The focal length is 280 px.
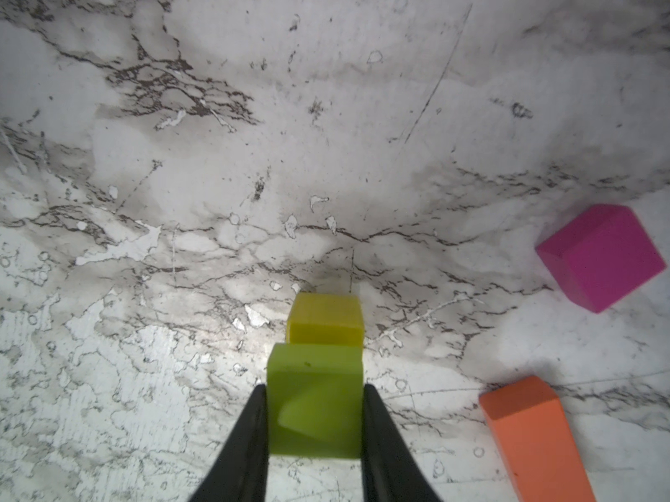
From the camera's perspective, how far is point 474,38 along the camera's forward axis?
11.5 cm

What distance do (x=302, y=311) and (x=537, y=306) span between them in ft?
0.358

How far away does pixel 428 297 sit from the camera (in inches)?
5.35

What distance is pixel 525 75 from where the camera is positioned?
0.385 feet

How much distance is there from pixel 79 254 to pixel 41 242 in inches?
0.81

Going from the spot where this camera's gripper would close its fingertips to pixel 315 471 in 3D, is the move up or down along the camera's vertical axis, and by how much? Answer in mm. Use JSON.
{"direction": "down", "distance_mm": 64}

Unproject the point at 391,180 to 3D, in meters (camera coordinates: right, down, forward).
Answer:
(0.024, -0.029, 0.125)

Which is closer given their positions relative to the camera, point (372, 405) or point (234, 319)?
point (372, 405)

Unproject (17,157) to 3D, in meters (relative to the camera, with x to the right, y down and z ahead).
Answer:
(-0.152, -0.042, 0.122)

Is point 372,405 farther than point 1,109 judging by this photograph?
No

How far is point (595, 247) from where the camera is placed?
0.117m

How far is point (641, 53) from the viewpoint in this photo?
11.6 centimetres

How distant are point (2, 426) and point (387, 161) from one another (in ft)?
0.827

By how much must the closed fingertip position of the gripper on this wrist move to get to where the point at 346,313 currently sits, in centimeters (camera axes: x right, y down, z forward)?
(1.2, -2.4, 2.0)

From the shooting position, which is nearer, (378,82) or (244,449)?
(244,449)

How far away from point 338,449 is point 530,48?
15.6 cm

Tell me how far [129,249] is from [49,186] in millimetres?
47

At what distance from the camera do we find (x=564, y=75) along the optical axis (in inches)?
4.63

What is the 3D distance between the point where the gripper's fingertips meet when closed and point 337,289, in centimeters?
5.0

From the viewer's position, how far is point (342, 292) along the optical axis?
5.33 inches

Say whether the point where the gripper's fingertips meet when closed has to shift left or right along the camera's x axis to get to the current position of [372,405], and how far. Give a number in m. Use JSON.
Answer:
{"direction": "right", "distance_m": 0.018}

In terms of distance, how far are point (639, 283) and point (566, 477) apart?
0.086 meters

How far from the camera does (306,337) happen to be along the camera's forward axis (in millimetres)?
105

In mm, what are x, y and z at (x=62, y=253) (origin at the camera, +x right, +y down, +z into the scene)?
(-137, 1, 132)

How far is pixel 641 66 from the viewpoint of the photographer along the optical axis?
0.117 m
